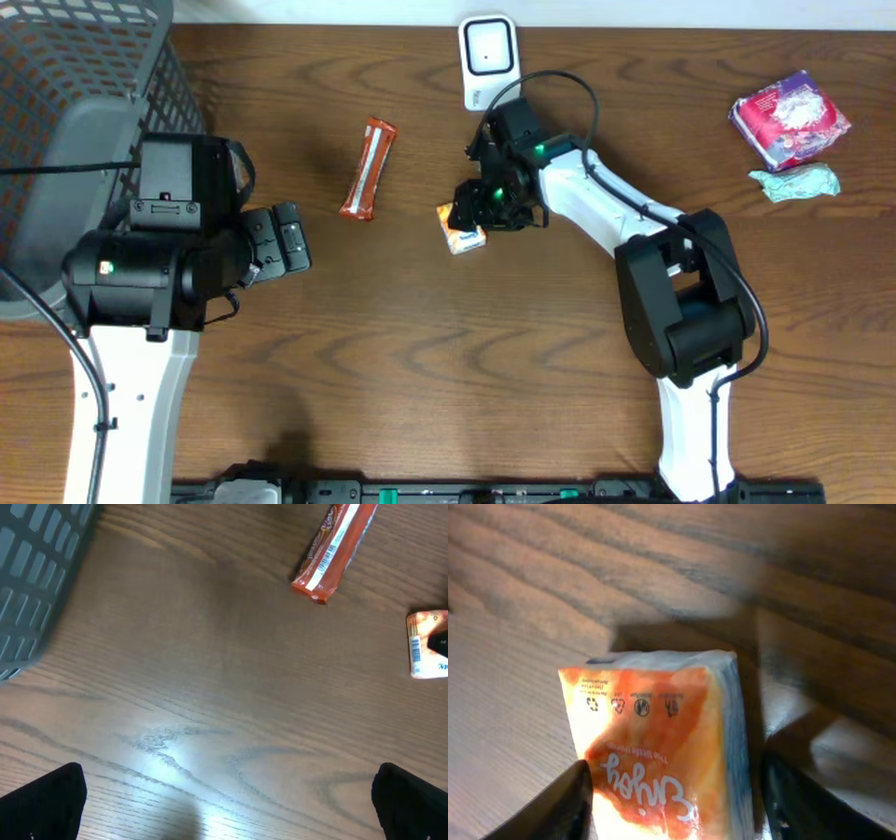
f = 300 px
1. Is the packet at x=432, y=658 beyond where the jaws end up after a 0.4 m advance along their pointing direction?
No.
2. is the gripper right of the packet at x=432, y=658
No.
